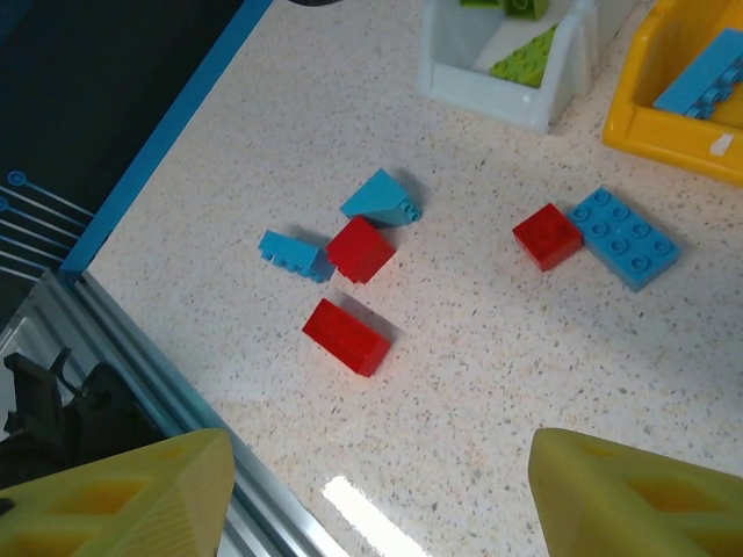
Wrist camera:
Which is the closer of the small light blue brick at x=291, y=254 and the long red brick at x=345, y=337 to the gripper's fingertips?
the long red brick
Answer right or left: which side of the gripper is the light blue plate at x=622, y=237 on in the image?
right
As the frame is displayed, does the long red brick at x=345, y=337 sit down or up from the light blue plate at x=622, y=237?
down
